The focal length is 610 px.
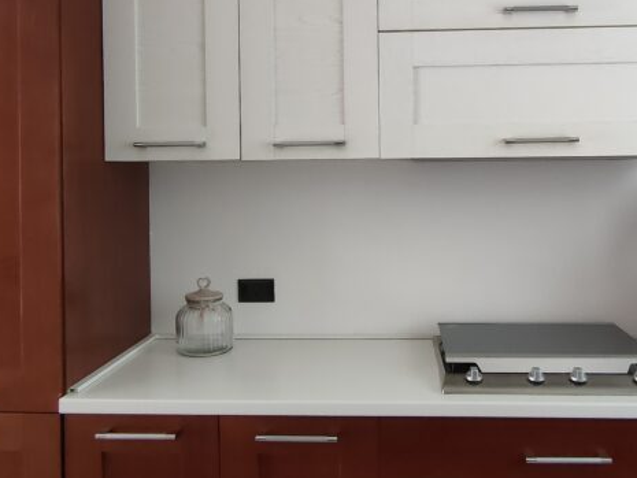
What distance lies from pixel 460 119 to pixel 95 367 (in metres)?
1.19

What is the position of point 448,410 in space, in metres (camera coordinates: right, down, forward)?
(0.31, 0.39, 1.47)

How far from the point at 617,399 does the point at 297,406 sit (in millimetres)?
746

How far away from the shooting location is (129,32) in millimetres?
1708

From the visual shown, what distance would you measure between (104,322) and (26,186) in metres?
0.45

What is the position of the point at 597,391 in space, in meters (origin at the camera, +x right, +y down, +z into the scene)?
(0.68, 0.36, 1.47)

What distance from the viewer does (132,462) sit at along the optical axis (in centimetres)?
160

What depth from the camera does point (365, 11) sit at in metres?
1.60

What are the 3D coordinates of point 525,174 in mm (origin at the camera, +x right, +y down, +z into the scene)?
(674, -212, 1911)

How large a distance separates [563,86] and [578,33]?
15 centimetres

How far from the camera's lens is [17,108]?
153 cm

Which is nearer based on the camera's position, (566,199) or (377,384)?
(377,384)

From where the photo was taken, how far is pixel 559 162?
6.21 ft

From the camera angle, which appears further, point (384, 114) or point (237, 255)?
point (237, 255)

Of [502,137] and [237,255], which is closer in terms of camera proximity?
[502,137]

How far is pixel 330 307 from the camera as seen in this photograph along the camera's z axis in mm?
2050

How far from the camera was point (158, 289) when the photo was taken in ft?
6.98

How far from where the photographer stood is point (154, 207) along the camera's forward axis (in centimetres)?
210

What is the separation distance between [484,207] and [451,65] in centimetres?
54

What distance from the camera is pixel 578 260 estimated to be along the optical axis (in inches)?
75.7

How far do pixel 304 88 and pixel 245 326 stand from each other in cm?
84
